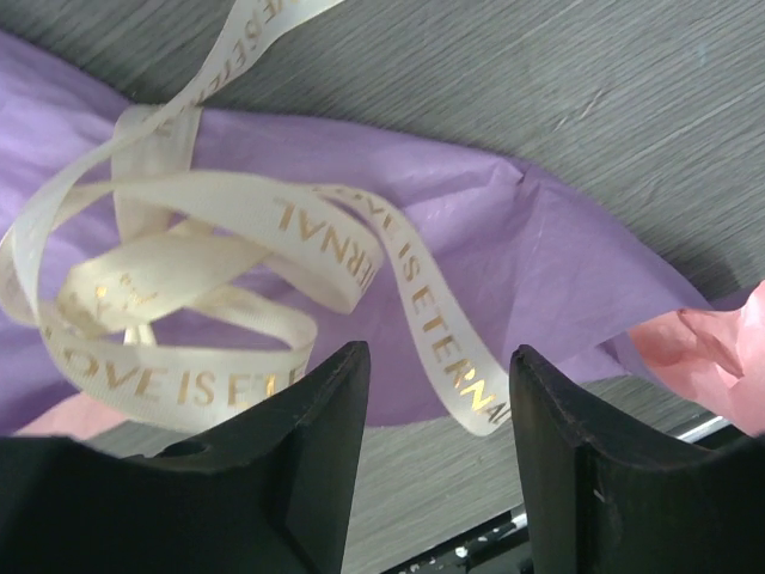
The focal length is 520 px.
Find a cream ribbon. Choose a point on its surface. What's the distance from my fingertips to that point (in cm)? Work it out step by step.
Where the fingertips would meet: pixel (436, 356), depth: about 14.9 cm
Cream ribbon: pixel (179, 388), depth: about 14.3 cm
Ahead = object depth - fingertip depth = 14.3 - 14.9 = -0.6 cm
Right of the fingertips: about -7.1 cm
Down from the fingertips: about 0.8 cm
Straight-line distance = sqrt(ahead^2 + right^2 + down^2) = sqrt((-0.6)^2 + (-7.1)^2 + 0.8^2) = 7.2 cm
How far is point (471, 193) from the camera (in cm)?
21.5
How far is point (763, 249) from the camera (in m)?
0.251
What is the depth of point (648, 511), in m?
0.050
